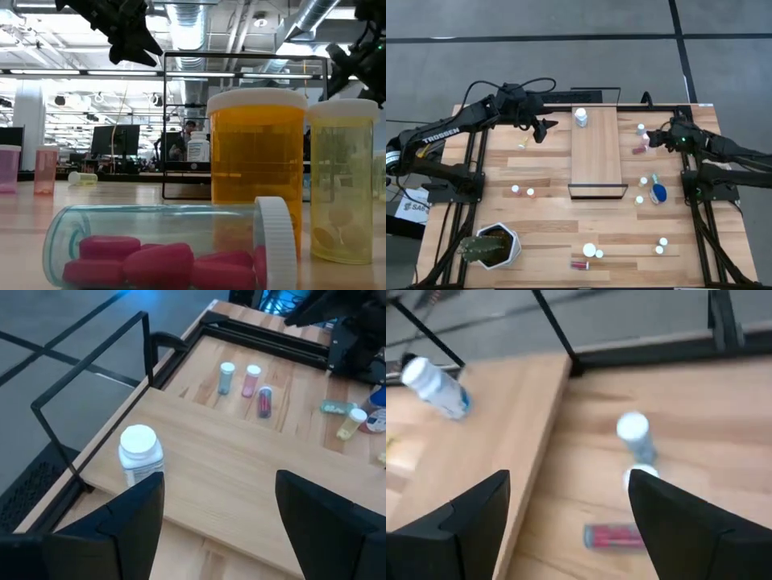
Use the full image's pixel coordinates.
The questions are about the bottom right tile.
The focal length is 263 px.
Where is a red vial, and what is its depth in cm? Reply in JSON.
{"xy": [616, 536], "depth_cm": 23.1}
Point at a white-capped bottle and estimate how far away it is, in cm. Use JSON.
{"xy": [635, 435], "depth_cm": 21.8}
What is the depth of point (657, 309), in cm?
147.1
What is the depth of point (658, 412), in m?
0.282
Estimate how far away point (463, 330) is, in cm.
250.2
